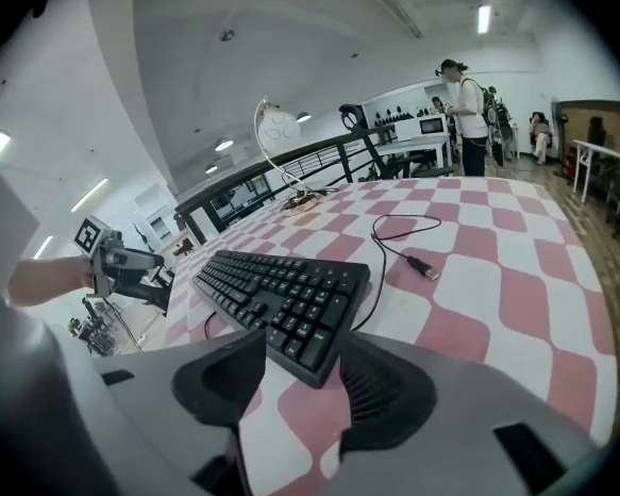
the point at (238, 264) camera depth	32 cm
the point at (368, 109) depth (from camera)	581 cm
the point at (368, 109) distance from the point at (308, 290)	889 cm
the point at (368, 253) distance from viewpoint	25 cm
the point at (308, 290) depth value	18 cm
